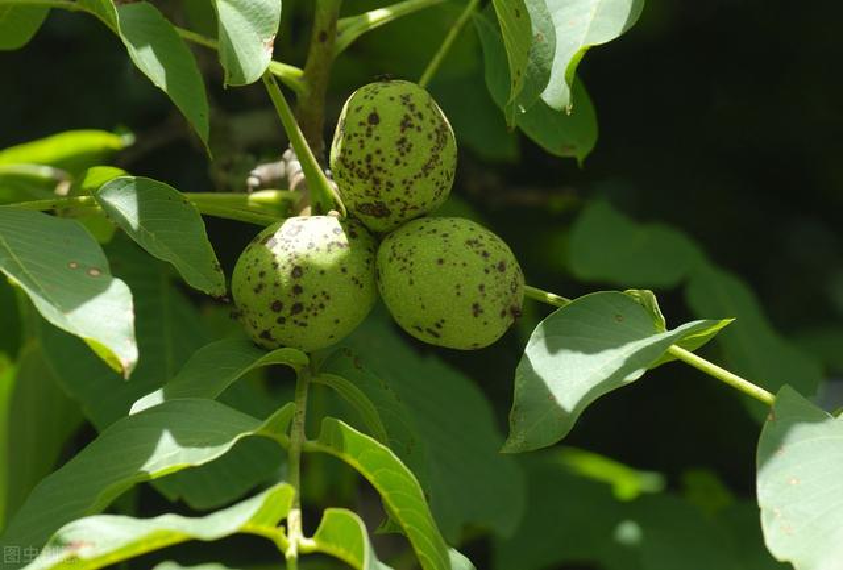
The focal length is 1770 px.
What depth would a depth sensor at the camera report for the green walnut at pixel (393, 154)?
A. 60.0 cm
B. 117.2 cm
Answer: A
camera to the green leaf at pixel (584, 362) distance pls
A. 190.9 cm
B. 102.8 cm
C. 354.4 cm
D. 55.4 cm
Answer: D
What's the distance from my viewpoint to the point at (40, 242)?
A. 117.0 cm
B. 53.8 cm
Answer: B
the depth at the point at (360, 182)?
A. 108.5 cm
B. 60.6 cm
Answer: B
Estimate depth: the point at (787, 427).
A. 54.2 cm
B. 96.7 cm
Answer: A
